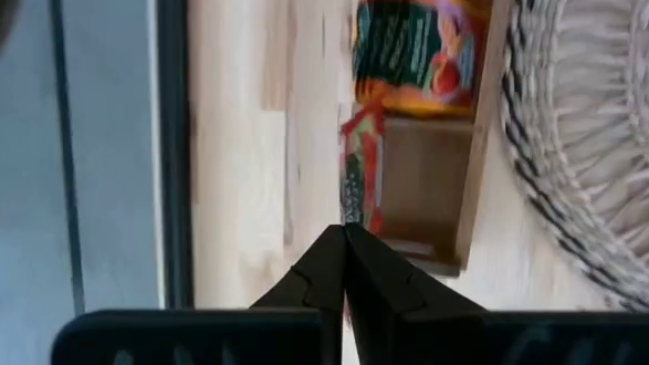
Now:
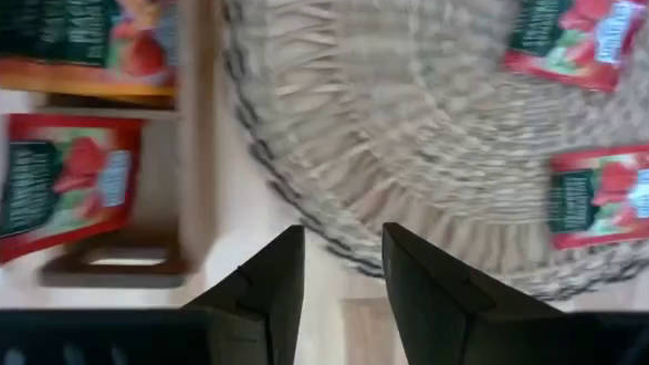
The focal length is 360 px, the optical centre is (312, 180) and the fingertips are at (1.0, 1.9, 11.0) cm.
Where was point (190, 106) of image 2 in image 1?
[484, 121]
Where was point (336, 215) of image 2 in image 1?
[604, 241]
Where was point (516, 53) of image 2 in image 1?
out of view
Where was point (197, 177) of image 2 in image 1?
[472, 185]
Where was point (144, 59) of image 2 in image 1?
[445, 81]
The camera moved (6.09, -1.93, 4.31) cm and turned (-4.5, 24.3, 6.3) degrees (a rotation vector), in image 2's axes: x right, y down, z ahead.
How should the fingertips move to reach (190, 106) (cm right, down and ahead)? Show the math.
In image 1: (484, 121)
Lens distortion: small
Corrected for the turn = (484, 121) rotated by (4.5, -24.3, -6.3) degrees = (313, 89)
Disparity in x = 313 - 190 = 123 px
Pixels from centre = 313 - 312 = 1 px
Depth = (focal length * move right - pixels from centre * move ahead) / disparity = (360 * 6.09 - 1 * 4.31) / 123 = (2192.4 - 4.31) / 123 = 2188.09 / 123 = 17.8 cm
Right of the camera = (x - centre x) * depth / focal length = (190 - 312) * 17.8 / 360 = -6.0 cm
Down from the camera = (y - centre y) * depth / focal length = (106 - 180) * 17.8 / 360 = -3.7 cm
From the fingertips = (right, down, depth) - fingertips = (-6.0, -3.7, 17.8) - (1.0, 1.9, 11.0) = (-7.0, -5.6, 6.8) cm
If I closed now, would that point be between the fingertips? no
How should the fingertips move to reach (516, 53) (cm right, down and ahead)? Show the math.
In image 1: out of view, so can't triangulate
Depth ≈ 21.5 cm
Right of the camera ≈ 12.3 cm
Down from the camera ≈ -7.7 cm
From the fingertips = (right, down, depth) - fingertips = (12.3, -7.7, 21.5) - (1.0, 1.9, 11.0) = (11.3, -9.6, 10.5) cm
If I closed now, would that point be between the fingertips? no
